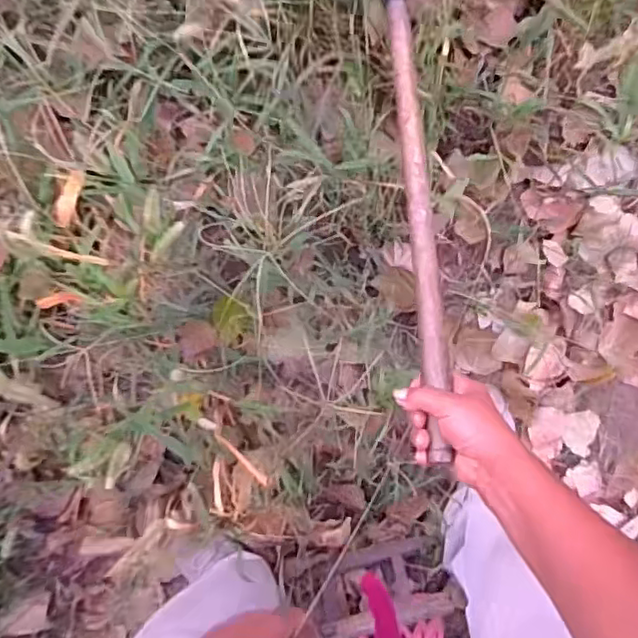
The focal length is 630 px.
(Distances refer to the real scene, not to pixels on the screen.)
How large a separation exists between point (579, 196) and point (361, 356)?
43.6 centimetres

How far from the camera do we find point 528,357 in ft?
3.33

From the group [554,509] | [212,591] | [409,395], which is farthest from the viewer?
[212,591]

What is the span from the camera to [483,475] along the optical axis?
50.0cm

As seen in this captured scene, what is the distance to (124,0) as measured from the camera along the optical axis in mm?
807

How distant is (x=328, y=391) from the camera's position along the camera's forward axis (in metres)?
0.97

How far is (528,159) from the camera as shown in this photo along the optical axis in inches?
39.60

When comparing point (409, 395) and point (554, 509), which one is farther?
point (409, 395)

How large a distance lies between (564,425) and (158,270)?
0.71 m

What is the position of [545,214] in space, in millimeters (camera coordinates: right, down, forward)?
(360, -166, 970)

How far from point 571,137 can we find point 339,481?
2.155ft

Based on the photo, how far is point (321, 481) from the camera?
0.98 meters

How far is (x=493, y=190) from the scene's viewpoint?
3.259ft

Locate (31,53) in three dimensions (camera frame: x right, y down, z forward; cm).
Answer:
(-36.2, -33.7, 81.2)

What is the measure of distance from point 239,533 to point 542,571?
0.60 m

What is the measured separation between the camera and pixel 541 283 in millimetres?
1003

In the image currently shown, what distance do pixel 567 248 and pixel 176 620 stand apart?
0.77 metres

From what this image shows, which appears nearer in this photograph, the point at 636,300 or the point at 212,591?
the point at 212,591

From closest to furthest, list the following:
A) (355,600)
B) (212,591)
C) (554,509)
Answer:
(554,509) < (212,591) < (355,600)

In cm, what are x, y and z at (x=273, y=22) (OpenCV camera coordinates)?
(-5.5, -37.0, 78.0)

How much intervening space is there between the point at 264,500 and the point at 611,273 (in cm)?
65.9

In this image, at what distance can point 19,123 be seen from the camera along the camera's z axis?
793mm

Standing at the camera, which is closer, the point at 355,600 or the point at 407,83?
the point at 407,83
